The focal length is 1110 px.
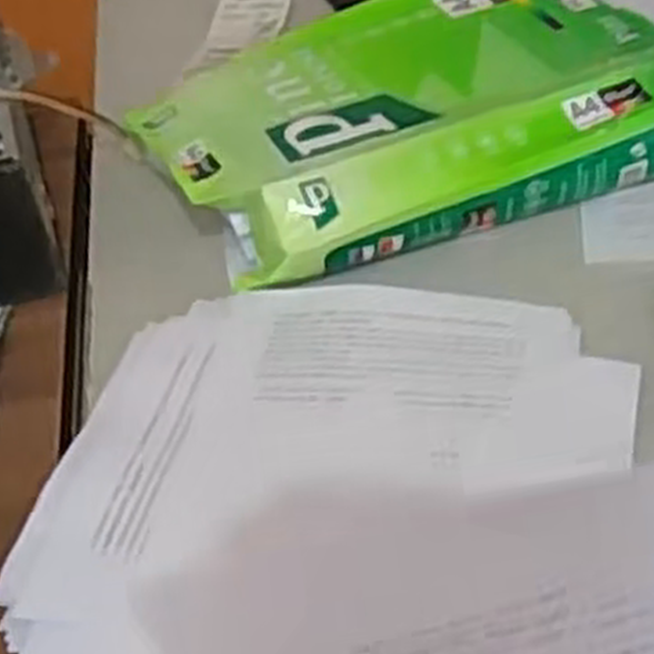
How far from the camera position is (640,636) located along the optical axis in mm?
184

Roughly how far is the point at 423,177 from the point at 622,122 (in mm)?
146

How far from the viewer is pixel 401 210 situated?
72.9cm

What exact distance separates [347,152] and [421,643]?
57.9cm

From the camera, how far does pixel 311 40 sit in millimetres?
893

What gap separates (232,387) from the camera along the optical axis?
651 mm

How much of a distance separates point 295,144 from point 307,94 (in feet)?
0.25

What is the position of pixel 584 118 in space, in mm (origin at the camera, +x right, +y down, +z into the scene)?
(175, -141, 761)

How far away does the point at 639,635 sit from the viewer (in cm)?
18.3

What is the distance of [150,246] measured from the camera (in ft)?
2.67

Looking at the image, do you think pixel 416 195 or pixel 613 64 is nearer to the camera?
pixel 416 195

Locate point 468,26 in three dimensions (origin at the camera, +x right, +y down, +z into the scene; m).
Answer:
(0.110, -0.229, 0.875)

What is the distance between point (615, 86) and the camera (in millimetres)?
782

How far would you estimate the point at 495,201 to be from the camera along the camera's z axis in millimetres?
748

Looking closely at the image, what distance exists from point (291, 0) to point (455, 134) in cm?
41.8

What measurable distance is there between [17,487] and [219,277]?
21.4cm

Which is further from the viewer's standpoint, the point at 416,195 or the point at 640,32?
the point at 640,32

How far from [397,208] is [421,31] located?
0.706 feet

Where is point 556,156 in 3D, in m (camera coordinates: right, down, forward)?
(0.154, -0.113, 0.745)

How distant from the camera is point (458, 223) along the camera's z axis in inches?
29.57
